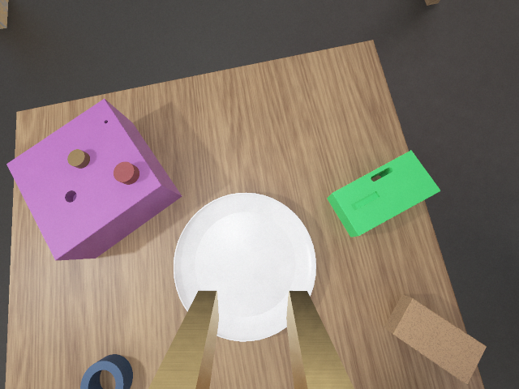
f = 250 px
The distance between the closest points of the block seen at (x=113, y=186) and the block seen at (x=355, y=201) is 0.192 m.
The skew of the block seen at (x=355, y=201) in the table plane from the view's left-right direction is 28 deg.
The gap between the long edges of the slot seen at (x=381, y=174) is 0.007 m.
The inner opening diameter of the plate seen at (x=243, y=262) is 0.170 m.
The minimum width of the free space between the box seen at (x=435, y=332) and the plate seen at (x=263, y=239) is 0.091 m.
